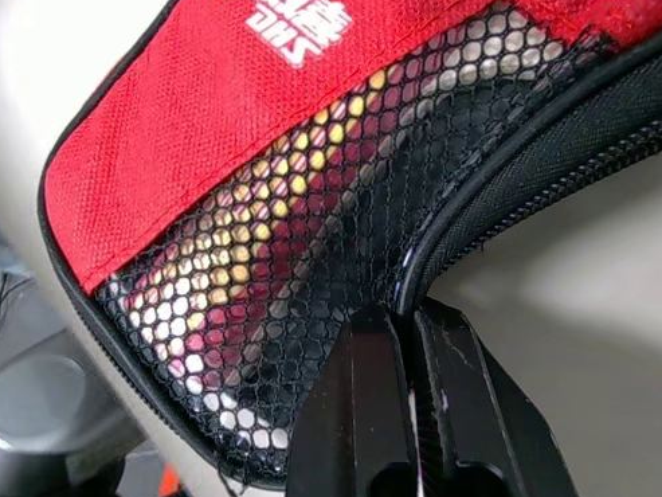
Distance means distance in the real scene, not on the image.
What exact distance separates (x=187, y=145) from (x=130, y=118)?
0.02 metres

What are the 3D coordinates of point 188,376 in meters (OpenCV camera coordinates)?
(-0.030, 0.027, 0.110)

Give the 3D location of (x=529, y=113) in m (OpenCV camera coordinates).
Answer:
(0.030, -0.021, 0.080)

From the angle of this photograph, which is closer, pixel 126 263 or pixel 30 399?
pixel 126 263

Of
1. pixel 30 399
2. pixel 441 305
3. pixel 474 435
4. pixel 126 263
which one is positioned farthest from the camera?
pixel 30 399

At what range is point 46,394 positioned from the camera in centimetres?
29.9

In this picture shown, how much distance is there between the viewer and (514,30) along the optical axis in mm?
92

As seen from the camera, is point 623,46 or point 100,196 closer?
point 623,46

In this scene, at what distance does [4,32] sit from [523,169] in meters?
0.23

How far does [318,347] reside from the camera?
10.3cm

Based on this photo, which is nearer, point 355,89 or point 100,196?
point 355,89

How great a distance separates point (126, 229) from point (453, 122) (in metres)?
0.08

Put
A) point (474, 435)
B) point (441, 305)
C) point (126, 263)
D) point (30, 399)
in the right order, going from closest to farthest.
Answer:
1. point (474, 435)
2. point (441, 305)
3. point (126, 263)
4. point (30, 399)

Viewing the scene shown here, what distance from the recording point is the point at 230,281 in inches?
4.45

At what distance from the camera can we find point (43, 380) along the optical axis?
30.3 cm

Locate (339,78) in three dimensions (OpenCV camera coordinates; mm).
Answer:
(2, -34, 106)

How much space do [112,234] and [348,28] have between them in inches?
3.02

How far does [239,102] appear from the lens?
11.5 cm

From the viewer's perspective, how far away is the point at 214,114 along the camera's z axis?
123mm

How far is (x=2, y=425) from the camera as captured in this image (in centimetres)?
28.6

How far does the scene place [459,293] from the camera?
115 mm

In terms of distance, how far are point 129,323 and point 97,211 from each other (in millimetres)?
33

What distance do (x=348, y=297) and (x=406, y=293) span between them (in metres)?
0.02
